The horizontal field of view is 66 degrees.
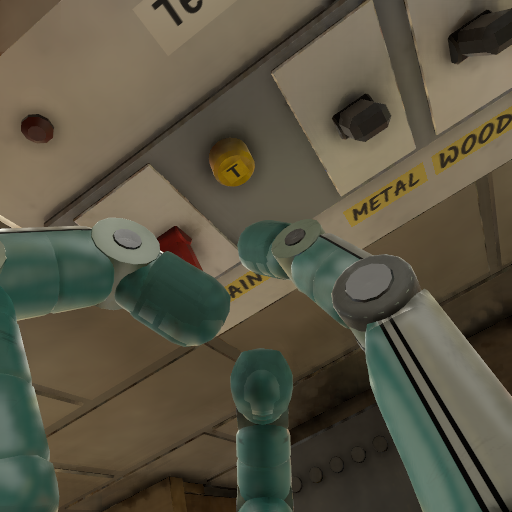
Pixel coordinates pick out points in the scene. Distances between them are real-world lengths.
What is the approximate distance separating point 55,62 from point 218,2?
59mm

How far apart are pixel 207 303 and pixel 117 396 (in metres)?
0.47

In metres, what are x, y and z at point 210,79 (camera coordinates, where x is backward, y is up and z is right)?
(-0.153, 0.068, -0.018)

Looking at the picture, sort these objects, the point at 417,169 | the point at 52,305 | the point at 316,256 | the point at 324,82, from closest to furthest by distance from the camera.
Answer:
the point at 52,305, the point at 316,256, the point at 324,82, the point at 417,169

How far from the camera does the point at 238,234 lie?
21.0 centimetres

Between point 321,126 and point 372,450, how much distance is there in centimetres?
46.7

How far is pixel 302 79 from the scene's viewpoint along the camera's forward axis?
15.7 cm

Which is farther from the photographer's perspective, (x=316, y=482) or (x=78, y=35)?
(x=316, y=482)

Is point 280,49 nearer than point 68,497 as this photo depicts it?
Yes

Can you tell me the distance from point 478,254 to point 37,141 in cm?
50.5

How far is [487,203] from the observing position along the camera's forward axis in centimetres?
43.2

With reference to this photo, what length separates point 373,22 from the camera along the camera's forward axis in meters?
0.15

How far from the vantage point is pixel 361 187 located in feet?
0.71

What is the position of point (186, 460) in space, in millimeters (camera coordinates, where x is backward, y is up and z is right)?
(-722, -374, -127)

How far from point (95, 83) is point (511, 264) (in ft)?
1.90

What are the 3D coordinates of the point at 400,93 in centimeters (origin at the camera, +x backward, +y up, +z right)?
(-17.7, 7.3, 6.5)

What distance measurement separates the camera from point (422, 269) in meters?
0.48

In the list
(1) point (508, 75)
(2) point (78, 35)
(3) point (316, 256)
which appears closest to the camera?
(3) point (316, 256)

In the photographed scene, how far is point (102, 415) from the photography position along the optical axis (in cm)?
52.0

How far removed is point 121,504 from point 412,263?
715mm

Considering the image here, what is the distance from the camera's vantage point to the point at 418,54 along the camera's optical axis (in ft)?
0.54

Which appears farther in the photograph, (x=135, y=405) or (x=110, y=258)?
(x=135, y=405)

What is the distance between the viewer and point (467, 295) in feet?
1.86
